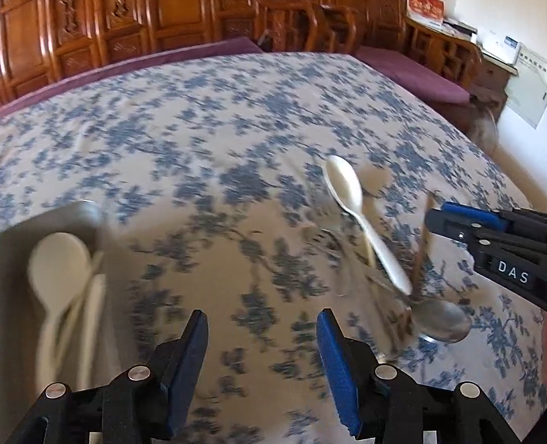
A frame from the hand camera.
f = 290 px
Work out how much farther the point at (184, 44) lies from the camera than the point at (449, 314) does. Answer in mm. Leave out the unit.

847

Distance of the point at (465, 158) from camera < 300 mm?

No

So how far away from us is the point at (172, 409) in this picture (mm)? Leave out the unit.

64

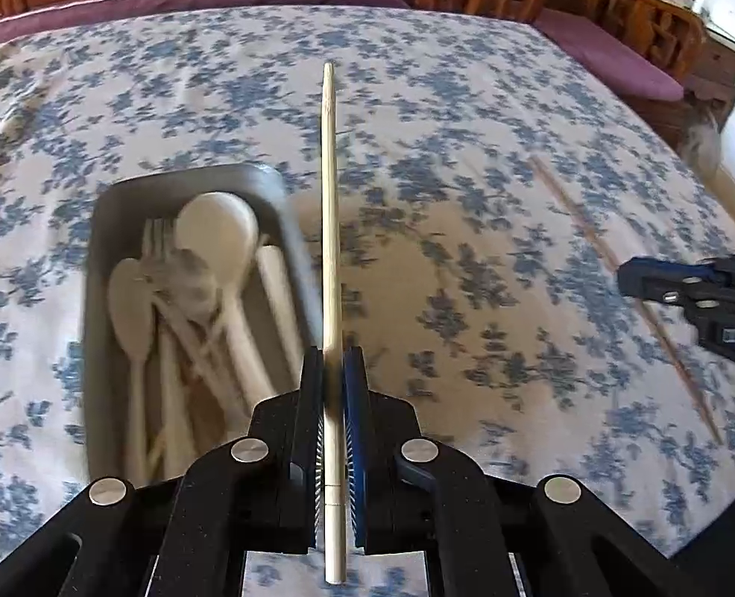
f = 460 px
Work out how much farther the point at (366, 126) lies from the camera than the point at (226, 209) does. Answer in mm. Leave out the unit.

137

Distance of the point at (520, 178) from camera < 200 mm?

No

So how far away from us is the point at (636, 39) in this picture (mm)? Leave out the unit.

1155

